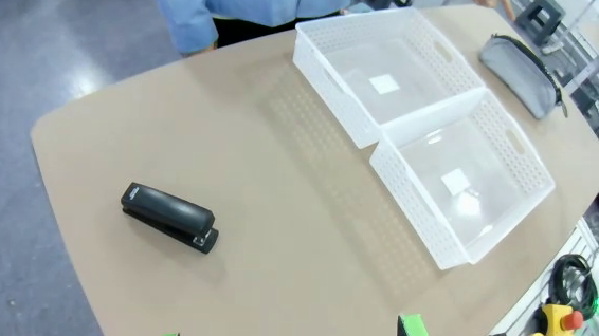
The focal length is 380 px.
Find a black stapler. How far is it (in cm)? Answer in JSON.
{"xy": [183, 220], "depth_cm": 40.6}
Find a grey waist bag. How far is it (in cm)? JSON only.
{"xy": [510, 60], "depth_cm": 68.0}
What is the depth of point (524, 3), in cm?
269.6
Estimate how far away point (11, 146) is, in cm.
143.7
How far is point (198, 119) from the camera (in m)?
0.523
